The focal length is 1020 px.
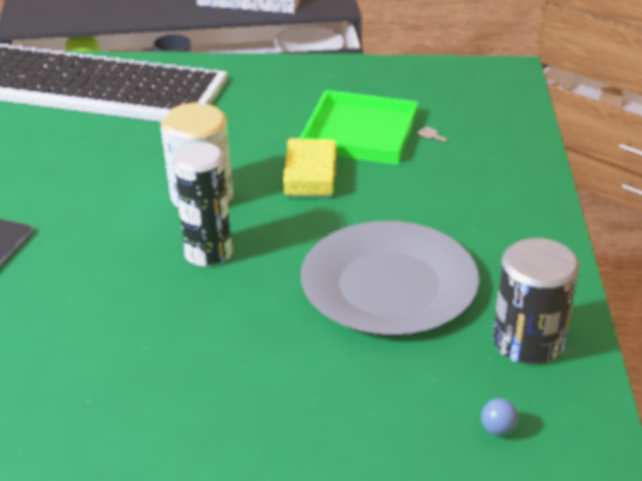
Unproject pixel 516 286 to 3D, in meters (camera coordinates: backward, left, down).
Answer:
(-0.964, -0.186, 0.044)

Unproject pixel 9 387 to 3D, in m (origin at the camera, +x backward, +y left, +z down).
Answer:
(-1.007, 0.304, 0.144)

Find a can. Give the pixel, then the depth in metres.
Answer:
(202, 204), 1.096 metres

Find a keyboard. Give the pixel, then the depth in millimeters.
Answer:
[88, 83], 1454 millimeters

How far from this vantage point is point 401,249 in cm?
116.1

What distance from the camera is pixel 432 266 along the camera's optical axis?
1138 mm

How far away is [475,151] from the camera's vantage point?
1.333 meters

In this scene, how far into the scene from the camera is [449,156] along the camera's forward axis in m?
1.324

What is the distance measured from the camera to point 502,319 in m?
1.003

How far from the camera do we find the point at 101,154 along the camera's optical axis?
1.339m

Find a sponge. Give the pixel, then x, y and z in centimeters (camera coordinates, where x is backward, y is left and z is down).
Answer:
(310, 170), at (-125.0, 1.2, -8.5)

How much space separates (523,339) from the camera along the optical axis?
3.262ft

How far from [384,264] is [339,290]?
0.067 meters

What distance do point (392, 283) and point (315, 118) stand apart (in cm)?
34.7

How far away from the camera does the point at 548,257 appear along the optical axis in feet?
3.208
